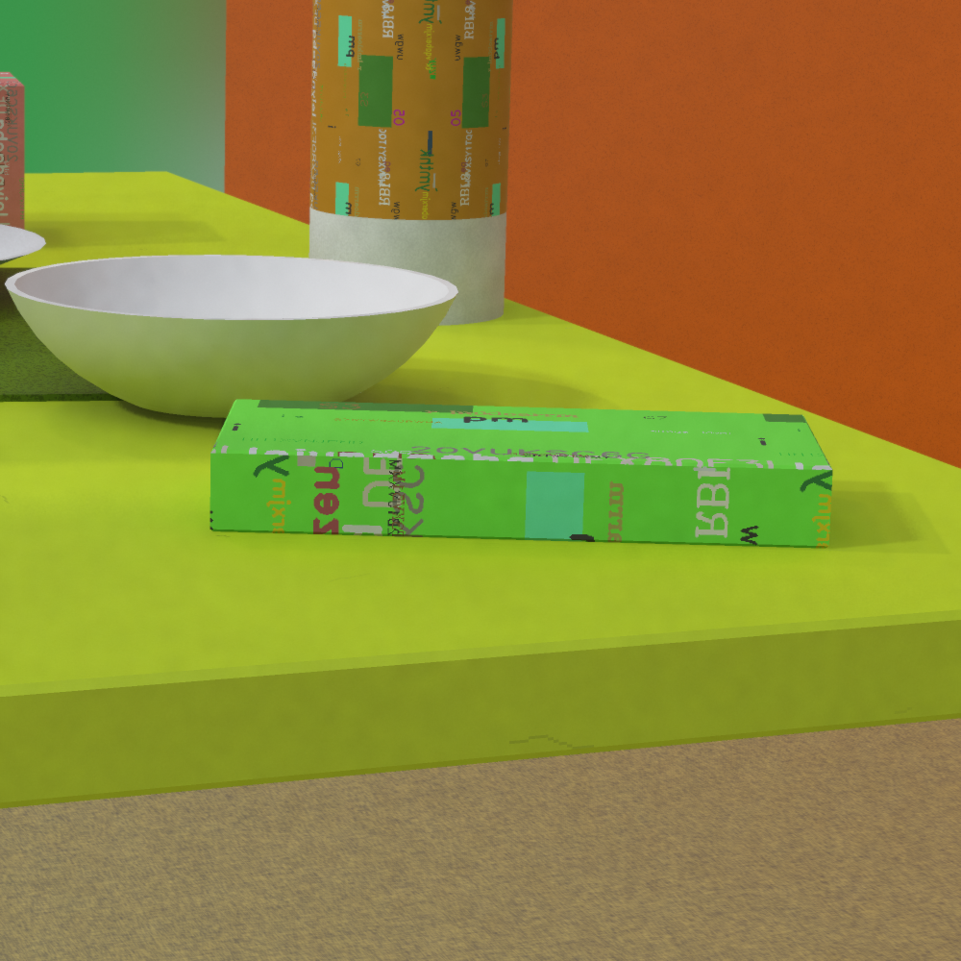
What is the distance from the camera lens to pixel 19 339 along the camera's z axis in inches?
43.26

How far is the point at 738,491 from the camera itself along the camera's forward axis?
814mm

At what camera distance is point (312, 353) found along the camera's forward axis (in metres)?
0.934

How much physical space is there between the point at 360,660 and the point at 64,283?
1.173ft

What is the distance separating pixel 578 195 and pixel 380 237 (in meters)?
4.284

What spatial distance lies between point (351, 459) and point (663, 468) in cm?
8.2

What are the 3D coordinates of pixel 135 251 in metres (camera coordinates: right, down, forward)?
(-0.150, -0.100, 1.354)

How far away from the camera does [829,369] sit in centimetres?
491.9

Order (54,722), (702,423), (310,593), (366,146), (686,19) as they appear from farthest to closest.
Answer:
(686,19) > (366,146) > (702,423) > (310,593) > (54,722)

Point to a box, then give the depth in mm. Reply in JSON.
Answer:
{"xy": [520, 474], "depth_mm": 814}

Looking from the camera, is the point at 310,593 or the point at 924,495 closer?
the point at 310,593

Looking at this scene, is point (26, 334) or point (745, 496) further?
point (26, 334)

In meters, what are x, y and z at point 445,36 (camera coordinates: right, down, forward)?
(-0.013, -0.165, 1.150)

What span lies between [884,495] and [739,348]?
4229 millimetres

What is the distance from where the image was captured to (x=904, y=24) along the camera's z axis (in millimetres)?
4703

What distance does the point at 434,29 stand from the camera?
3.766 feet

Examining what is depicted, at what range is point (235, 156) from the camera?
6.376 meters

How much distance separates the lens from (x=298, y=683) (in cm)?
69.1
